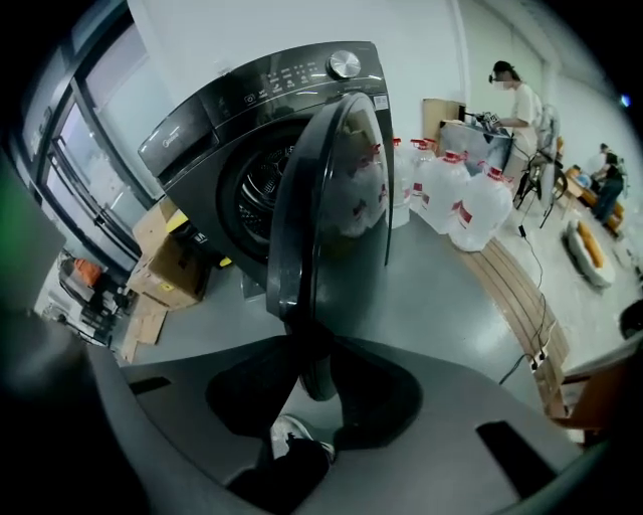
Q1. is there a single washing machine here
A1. yes

